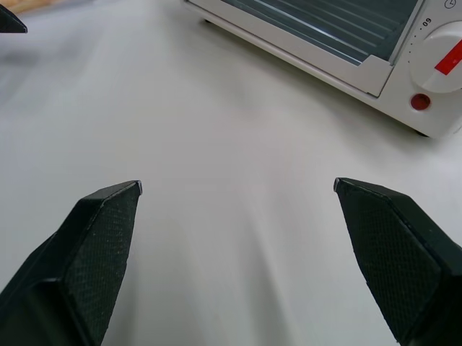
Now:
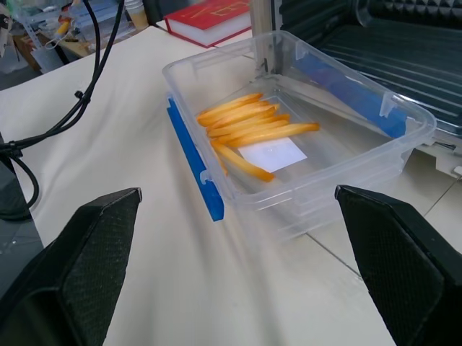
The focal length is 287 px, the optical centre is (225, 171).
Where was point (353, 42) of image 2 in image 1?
out of view
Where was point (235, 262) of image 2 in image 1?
hidden
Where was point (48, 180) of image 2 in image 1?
out of view
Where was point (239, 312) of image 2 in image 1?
hidden
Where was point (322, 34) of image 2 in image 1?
out of view
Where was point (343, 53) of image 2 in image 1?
out of view
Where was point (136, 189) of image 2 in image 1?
on the gripper
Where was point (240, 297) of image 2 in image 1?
hidden
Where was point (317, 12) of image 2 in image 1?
out of view
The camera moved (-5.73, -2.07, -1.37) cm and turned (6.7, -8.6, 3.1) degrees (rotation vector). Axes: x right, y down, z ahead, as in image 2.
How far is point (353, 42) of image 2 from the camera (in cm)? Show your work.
Match in image 1: out of view, so can't triangulate
Estimated depth: about 36.3 cm
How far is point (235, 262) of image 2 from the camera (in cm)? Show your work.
Match in image 1: hidden, so can't triangulate
Estimated depth: about 22.3 cm
